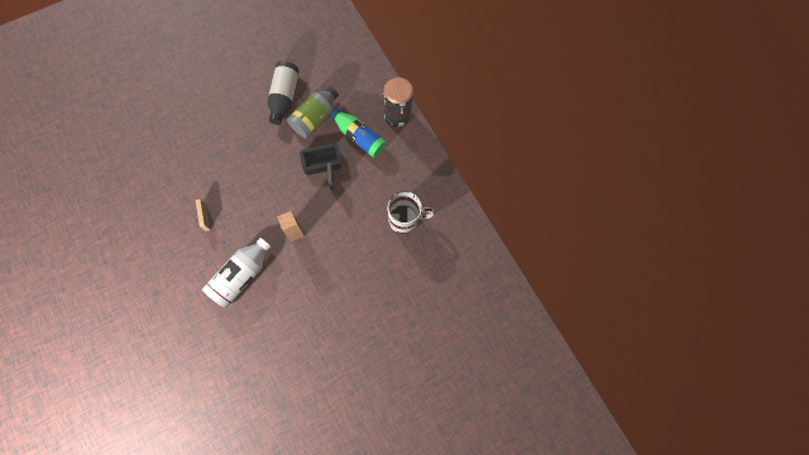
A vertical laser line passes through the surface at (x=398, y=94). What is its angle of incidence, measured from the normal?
2°.
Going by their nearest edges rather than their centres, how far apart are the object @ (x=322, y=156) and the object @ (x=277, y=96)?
0.086 m.
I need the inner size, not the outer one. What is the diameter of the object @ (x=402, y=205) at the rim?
0.068 m.
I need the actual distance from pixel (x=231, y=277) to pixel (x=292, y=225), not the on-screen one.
0.166 m.
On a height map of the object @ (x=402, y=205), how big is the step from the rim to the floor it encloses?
0.088 m.
